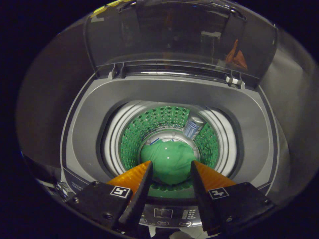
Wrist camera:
- Could you estimate how far the washing machine near (x=92, y=126) is from the camera (cm)? Just the number.
= 19.3
- Could you estimate how far the point at (x=139, y=87) is from the camera (cm)? Just the number.
= 19.3
- Between the point at (x=124, y=175) and the point at (x=88, y=99), what's closest to the camera?
= point at (x=124, y=175)
- Taking the point at (x=240, y=75) as the closer one, how much farther is the point at (x=103, y=119) (cm)? Just the number.
= 8.0
- Give me the direct distance from the washing machine near (x=92, y=126) to the point at (x=139, y=87). Answer in cm. Just the number.
= 13.1
- How far away does the point at (x=240, y=61) sit from the point where this was shot (cm)? Just the number.
= 12.1
